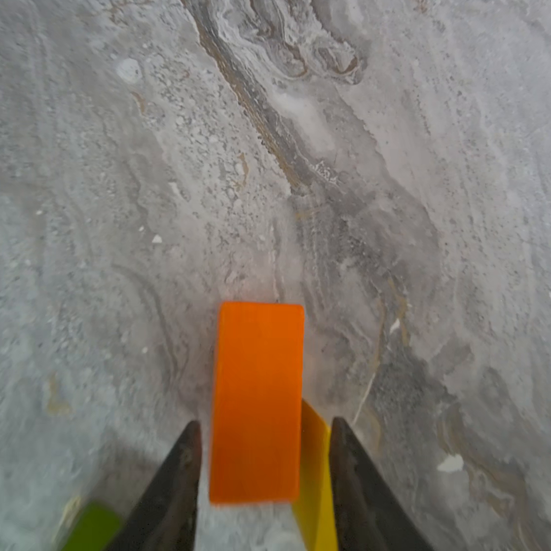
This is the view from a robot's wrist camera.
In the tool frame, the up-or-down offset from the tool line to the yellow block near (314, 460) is 17 mm down.
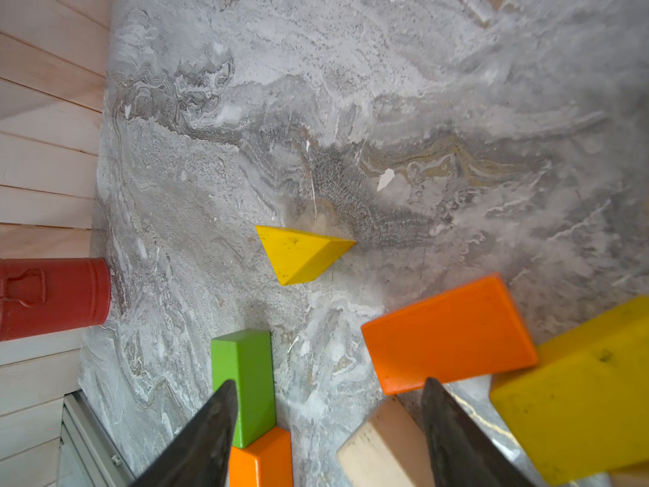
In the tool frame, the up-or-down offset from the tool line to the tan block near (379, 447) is 41 mm down.
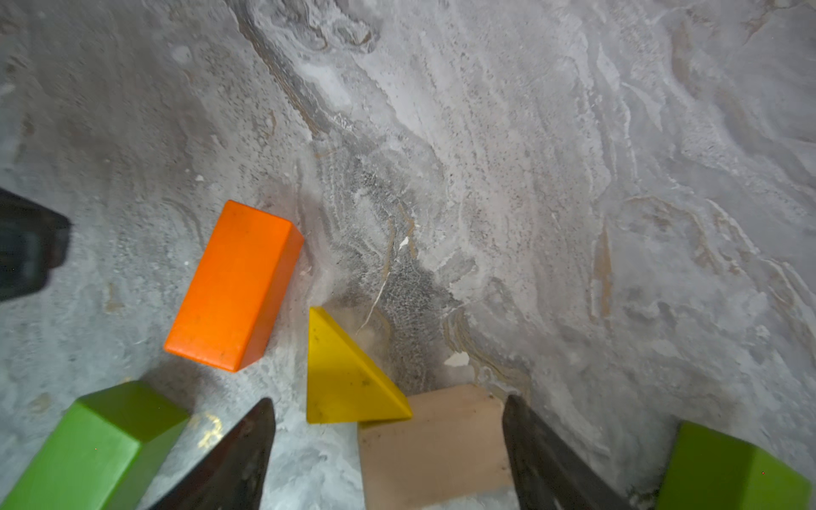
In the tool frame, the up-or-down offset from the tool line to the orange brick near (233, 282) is 28 mm up.
